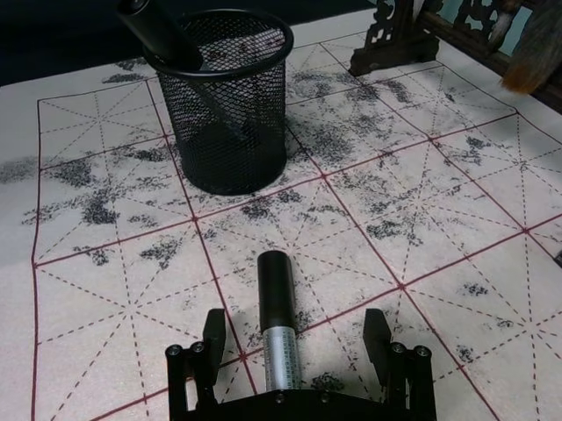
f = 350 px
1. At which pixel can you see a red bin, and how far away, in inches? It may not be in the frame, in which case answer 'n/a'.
n/a
2. What is the true 3D distance from point column 468, row 203 to point column 279, row 373?
Estimated: 7.0 inches.
3. What depth would a depth sensor at the camera report for the marker located at column 277, row 307? It may not be in the frame, in which case answer 'n/a'.
7.1 inches, roughly.
4. What's the distance from my viewpoint to point column 299, row 343?
7.3 inches.
